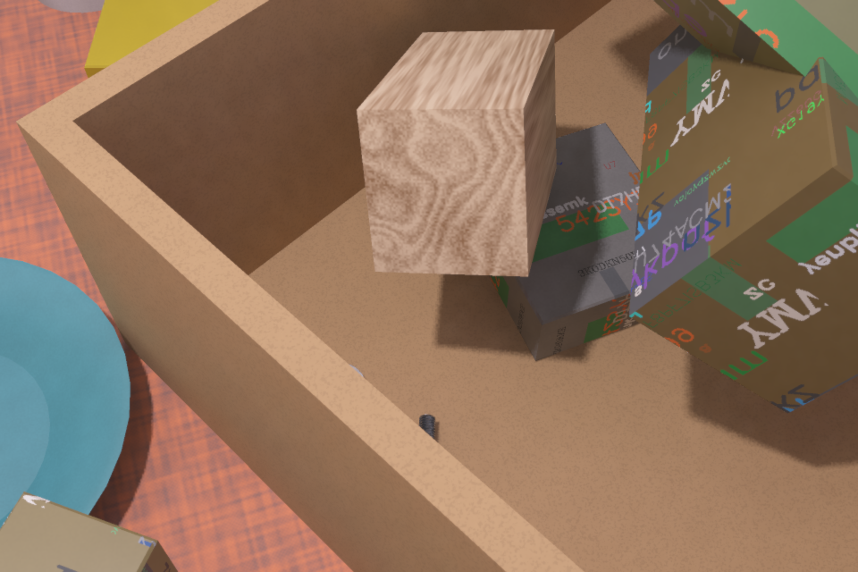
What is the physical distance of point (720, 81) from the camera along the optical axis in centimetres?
30.5

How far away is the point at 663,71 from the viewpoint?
350 mm

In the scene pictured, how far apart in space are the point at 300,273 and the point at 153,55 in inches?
4.77

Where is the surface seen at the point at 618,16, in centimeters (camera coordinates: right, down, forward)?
(9.3, -13.3, 47.7)

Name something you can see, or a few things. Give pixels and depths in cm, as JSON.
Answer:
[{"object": "block", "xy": [461, 153], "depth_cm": 28.6}]

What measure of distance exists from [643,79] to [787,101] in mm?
195

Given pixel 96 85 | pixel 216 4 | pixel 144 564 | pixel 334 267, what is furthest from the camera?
pixel 334 267

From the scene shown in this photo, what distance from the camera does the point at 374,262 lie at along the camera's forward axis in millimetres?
310

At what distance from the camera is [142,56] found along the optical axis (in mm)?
291

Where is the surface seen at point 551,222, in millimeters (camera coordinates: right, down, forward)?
(47, -24, 369)

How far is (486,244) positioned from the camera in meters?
0.298

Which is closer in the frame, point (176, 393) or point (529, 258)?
point (529, 258)

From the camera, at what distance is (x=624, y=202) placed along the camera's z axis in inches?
14.76

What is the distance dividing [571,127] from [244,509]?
220 mm

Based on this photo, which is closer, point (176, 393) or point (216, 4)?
point (216, 4)

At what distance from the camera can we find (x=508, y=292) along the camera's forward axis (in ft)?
1.212

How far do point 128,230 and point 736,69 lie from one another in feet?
0.615

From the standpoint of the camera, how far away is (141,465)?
1.131 ft
